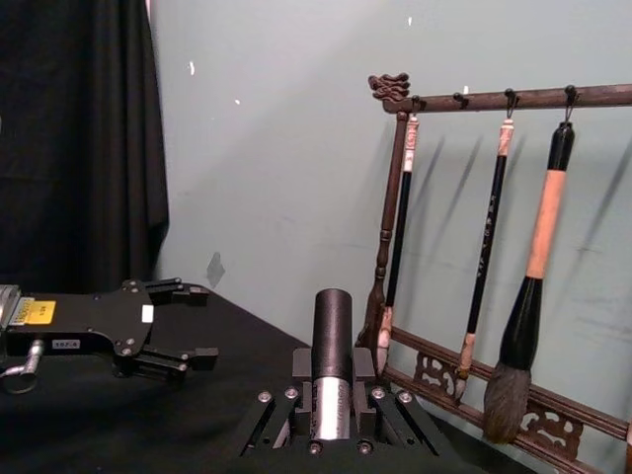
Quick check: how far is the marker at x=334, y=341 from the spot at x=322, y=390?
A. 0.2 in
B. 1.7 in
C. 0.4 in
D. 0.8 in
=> D
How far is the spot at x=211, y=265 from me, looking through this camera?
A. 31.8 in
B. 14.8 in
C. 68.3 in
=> A
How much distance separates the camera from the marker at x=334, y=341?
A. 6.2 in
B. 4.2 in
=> A
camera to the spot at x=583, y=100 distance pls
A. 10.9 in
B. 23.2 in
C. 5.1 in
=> A
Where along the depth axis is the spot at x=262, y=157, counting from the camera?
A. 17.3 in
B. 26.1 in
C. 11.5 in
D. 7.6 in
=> B
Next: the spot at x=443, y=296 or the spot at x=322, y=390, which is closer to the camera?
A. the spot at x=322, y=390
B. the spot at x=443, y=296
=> A
